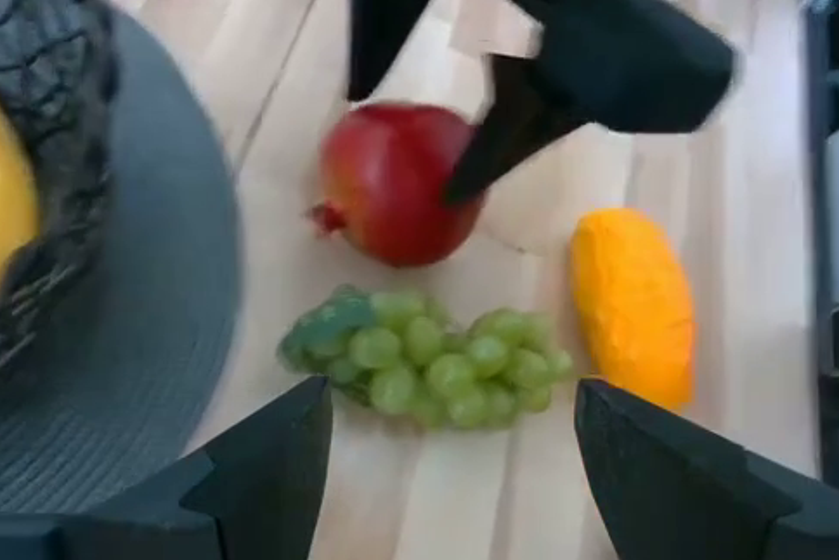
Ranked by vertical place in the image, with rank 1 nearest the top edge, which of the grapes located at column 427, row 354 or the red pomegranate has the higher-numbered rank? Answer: the grapes
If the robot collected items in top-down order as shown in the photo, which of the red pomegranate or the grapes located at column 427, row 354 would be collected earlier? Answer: the red pomegranate
